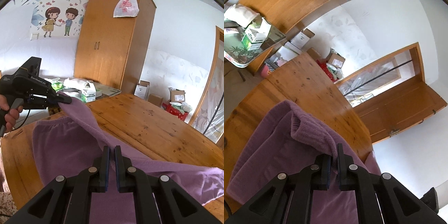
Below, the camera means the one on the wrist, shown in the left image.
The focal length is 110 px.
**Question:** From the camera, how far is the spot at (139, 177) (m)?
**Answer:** About 0.063 m

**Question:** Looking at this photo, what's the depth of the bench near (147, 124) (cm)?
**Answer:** About 41.5 cm

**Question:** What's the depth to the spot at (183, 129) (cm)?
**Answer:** About 43.8 cm

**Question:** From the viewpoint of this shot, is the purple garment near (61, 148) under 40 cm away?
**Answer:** Yep

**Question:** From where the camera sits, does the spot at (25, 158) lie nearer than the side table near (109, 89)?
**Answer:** Yep

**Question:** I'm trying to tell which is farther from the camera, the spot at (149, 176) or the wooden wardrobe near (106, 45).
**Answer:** The wooden wardrobe near (106, 45)

